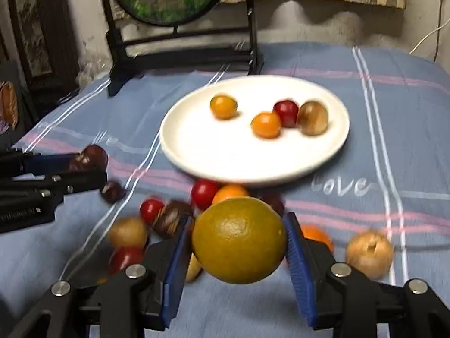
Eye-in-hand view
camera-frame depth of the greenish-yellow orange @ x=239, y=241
9.5 cm.
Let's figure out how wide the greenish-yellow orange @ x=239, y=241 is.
3.8 cm.
